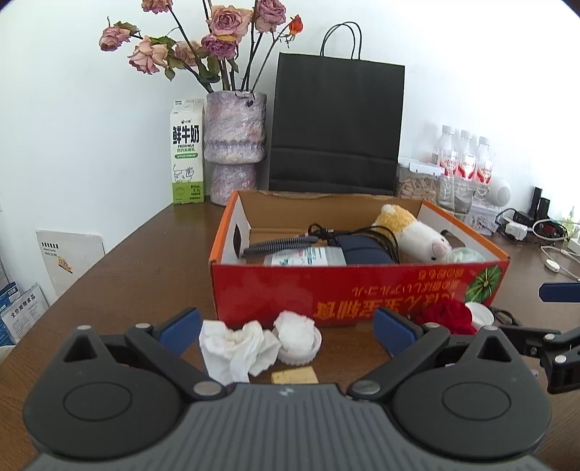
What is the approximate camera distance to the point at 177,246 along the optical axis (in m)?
0.39

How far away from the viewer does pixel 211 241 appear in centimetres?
40.5

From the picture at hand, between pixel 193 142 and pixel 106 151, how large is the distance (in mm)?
350

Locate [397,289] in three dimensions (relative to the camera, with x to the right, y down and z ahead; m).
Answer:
(0.100, 0.042, 0.230)

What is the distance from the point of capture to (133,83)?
549 mm

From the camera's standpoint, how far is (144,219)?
2.336 feet

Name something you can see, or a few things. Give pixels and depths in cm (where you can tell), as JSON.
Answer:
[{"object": "black cable", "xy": [326, 232]}, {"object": "white packet", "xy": [304, 258], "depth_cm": 27.5}, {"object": "dark blue pouch", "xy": [366, 250], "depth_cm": 31.8}, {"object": "brown worktop", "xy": [137, 261], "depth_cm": 33.9}, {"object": "plush toy", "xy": [413, 232], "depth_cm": 33.1}]

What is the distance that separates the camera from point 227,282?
8.30 inches

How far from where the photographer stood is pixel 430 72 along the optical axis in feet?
1.64

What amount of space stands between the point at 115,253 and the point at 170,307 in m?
0.18

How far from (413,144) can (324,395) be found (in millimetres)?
670

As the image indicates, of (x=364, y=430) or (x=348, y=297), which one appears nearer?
(x=364, y=430)

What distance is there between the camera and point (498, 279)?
0.25m

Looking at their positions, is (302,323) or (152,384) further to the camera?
(302,323)

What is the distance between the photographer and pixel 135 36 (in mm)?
359

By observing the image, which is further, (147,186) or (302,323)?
(147,186)

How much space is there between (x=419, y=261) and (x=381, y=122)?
0.29 m

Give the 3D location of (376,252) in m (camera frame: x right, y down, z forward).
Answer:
(0.106, 0.012, 0.312)
